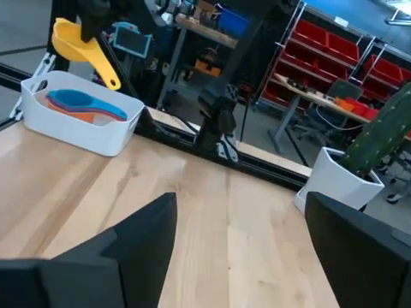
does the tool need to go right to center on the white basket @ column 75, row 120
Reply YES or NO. NO
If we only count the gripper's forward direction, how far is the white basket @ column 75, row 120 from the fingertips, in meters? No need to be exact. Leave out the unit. 0.36
